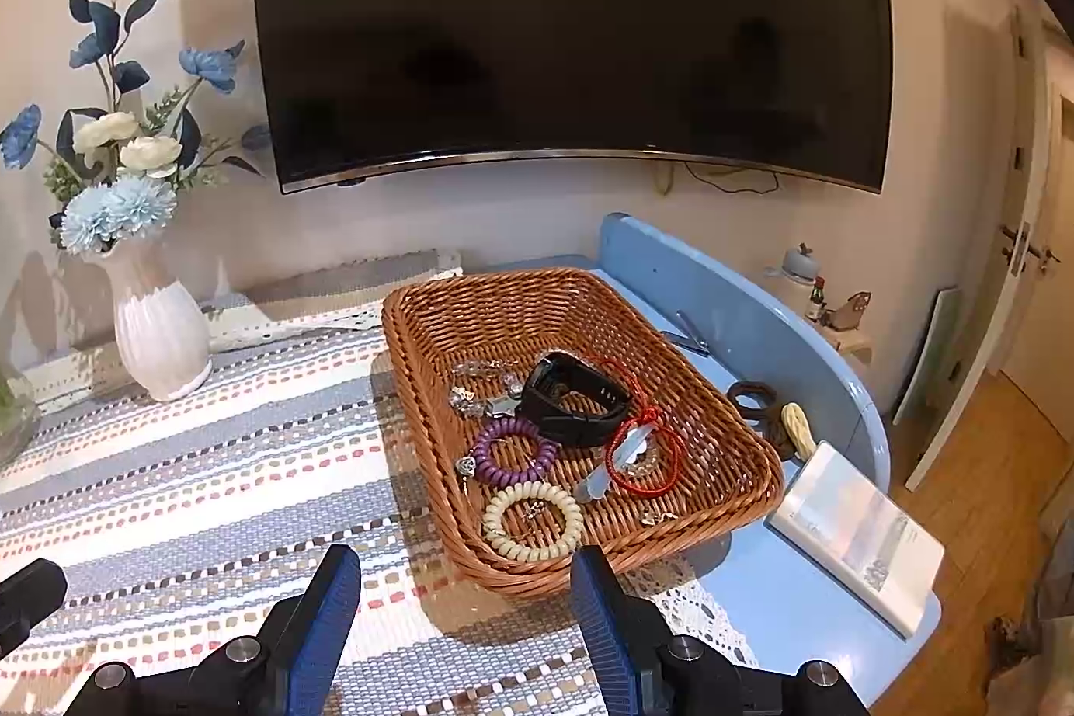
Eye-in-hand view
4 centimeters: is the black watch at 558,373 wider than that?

Yes

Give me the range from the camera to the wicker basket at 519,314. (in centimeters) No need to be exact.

The depth is 42 centimeters.

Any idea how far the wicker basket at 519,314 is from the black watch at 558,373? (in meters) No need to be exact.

The distance is about 0.13 meters.

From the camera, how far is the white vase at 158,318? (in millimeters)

355 millimeters, roughly.

